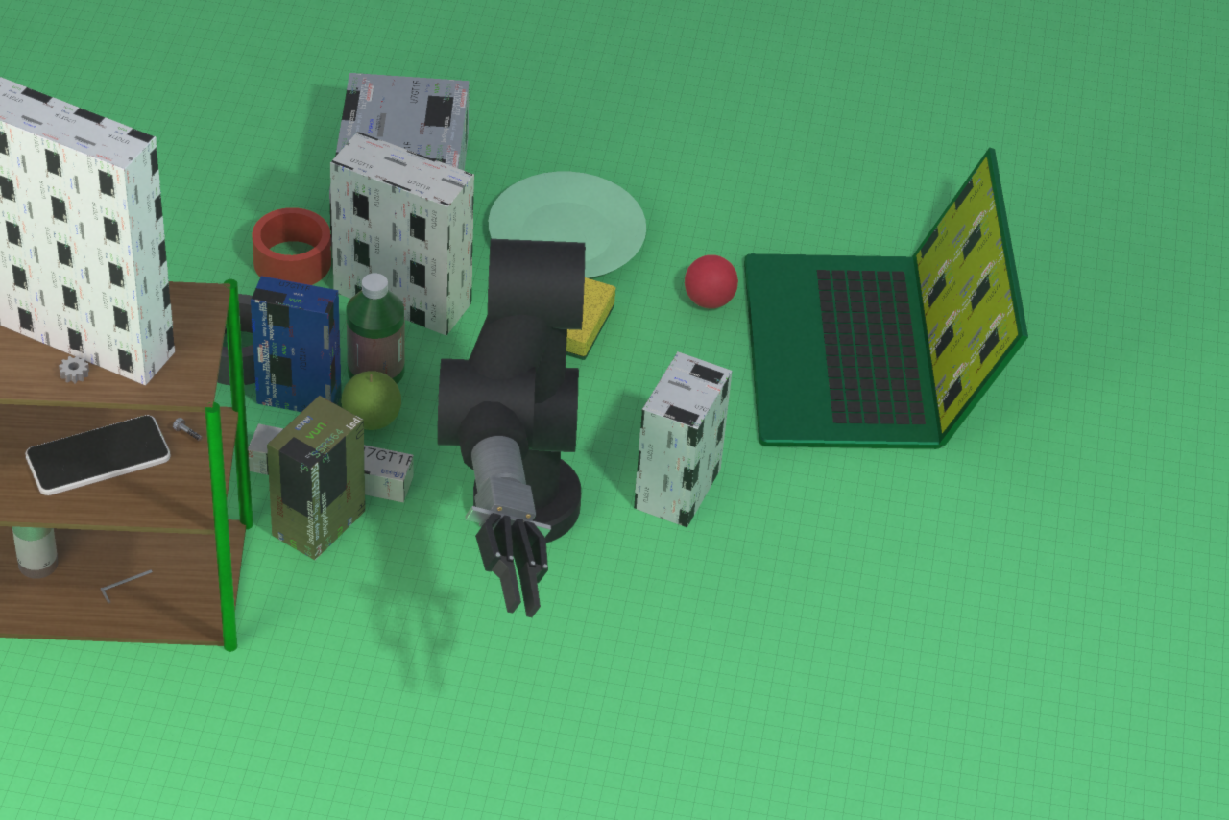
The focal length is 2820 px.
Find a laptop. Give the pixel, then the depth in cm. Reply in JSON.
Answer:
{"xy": [887, 331], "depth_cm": 347.7}

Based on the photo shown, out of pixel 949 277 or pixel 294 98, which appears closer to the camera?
pixel 949 277

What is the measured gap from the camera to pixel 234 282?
295.0 cm

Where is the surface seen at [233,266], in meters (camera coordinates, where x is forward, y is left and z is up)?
(3.516, 0.475, 0.179)

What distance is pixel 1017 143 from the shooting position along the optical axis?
375.3 centimetres

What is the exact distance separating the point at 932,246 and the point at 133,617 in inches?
43.43

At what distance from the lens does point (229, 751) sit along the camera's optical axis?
3.007 m

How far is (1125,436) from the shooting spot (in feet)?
11.132

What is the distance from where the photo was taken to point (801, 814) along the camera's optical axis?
2.988 meters

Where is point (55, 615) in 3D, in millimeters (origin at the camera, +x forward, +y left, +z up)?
(3111, 617, -227)

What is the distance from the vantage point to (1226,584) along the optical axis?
10.629 feet

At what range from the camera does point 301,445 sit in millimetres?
3105

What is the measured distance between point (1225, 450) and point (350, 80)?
119.5 cm

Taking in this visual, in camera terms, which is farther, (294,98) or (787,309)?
(294,98)

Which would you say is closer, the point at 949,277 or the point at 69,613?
the point at 69,613

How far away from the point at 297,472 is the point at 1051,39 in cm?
137.8

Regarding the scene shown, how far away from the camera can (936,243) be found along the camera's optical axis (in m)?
3.515

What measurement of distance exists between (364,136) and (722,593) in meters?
0.704
